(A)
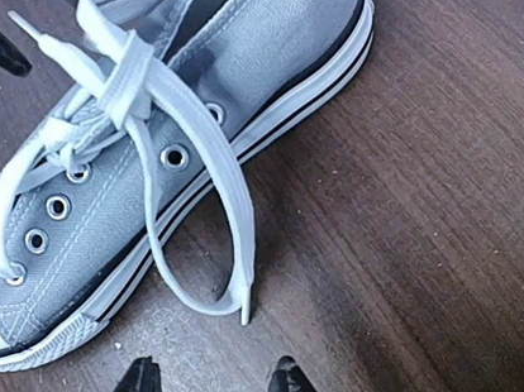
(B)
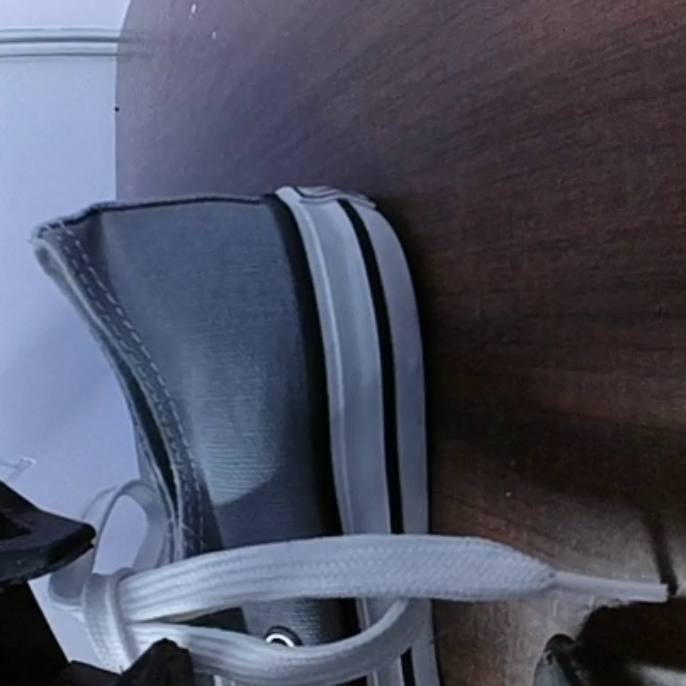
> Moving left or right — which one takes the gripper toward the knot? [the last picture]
left
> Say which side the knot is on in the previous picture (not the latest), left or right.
left
